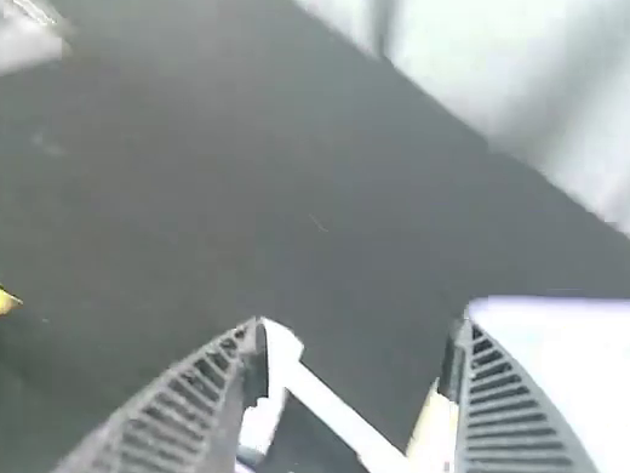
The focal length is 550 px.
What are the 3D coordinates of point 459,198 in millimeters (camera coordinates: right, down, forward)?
(108, -28, 410)

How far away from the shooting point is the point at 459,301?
33.5 cm

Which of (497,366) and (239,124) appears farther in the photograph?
(239,124)

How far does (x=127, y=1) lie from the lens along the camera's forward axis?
1.541 feet

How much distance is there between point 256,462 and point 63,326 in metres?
0.109

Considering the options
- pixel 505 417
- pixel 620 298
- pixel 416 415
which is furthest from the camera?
pixel 620 298

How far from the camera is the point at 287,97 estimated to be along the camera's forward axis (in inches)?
17.19

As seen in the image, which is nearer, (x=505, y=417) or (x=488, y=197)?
(x=505, y=417)

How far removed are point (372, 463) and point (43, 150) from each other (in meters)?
0.257

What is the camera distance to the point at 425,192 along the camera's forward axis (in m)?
0.404

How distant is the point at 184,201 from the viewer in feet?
1.076

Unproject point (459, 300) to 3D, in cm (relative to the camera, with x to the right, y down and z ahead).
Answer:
(8.9, 3.9, 33.6)

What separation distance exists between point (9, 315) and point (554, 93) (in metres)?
0.604

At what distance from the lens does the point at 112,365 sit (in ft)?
0.809

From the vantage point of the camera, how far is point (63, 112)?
0.355m

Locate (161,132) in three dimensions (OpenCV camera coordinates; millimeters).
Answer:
(-103, -70, 367)

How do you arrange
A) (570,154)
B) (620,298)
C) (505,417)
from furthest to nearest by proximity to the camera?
(570,154), (620,298), (505,417)

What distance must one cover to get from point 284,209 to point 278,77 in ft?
0.511

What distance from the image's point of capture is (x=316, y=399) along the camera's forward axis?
0.866 ft

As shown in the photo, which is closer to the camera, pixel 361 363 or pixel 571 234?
pixel 361 363

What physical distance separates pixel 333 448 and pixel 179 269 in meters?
0.121

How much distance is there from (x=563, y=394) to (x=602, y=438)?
1.08 inches

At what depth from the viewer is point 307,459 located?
24.3cm
